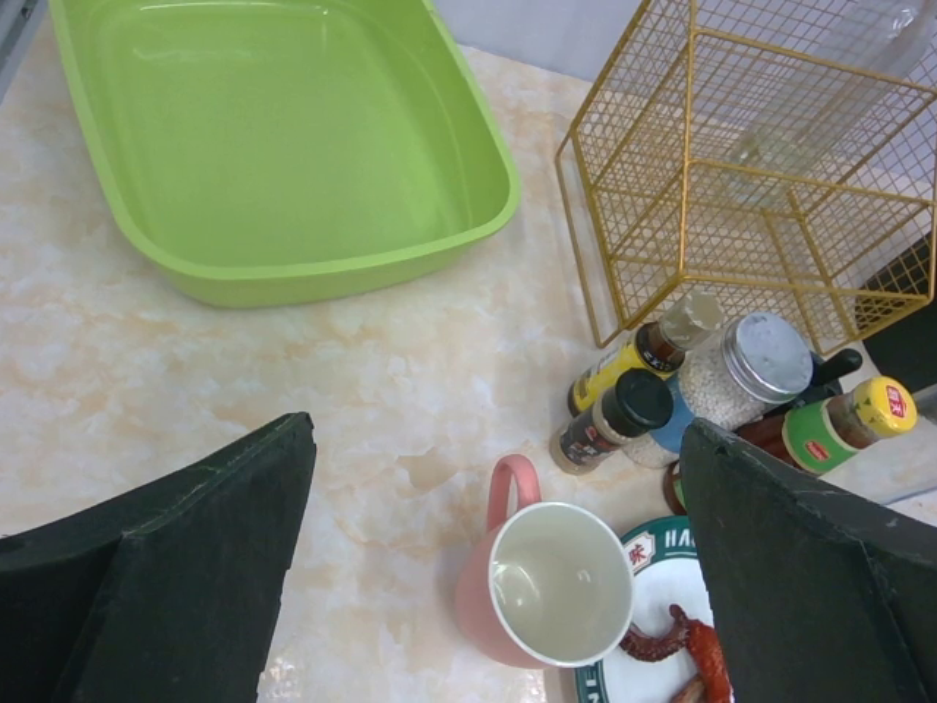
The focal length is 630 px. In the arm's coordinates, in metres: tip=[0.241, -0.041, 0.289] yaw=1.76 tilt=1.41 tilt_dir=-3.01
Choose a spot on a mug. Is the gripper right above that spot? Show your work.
Mug: pixel (542, 592)
Going straight down, the gripper lands at: (342, 607)
Gap right in the picture ≈ 0.121 m
Gap up in the picture ≈ 0.011 m
Picture right, in the arm's axes = (cos(yaw), sin(yaw)) = (cos(1.76), sin(1.76)) = (-0.188, 0.982)
Picture up, in the arm's axes = (-sin(yaw), cos(yaw)) = (-0.982, -0.188)
Move = gap right · picture right + gap up · picture up = 0.121 · (-0.188, 0.982) + 0.011 · (-0.982, -0.188) = (-0.034, 0.117) m
Goal = tip + move = (0.241, -0.041) + (-0.034, 0.117) = (0.207, 0.076) m
Length of the move = √((-0.034)² + 0.117²) = 0.122 m
Lined up (within 0.02 m)? 0.122 ≥ 0.02, so no
